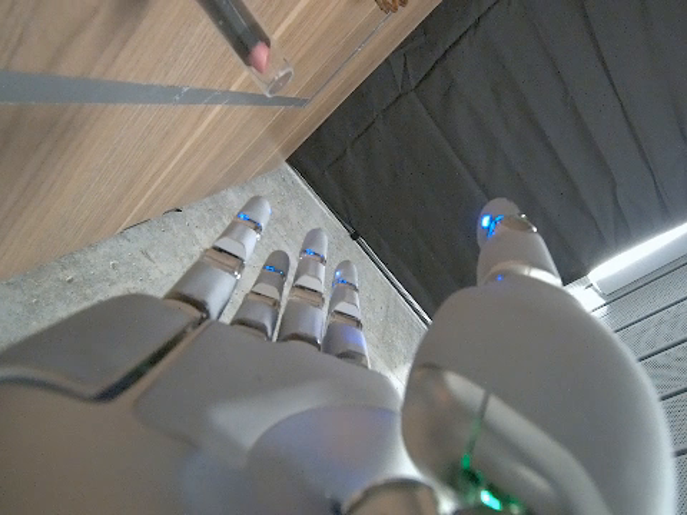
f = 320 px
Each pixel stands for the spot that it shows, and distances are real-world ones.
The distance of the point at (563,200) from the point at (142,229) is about 102.3 cm.
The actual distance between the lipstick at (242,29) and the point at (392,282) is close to 101.4 cm.
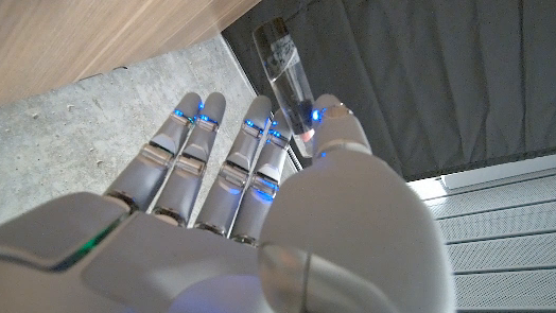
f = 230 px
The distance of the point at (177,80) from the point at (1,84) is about 37.6 cm.
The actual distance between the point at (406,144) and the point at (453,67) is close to 27.8 cm.
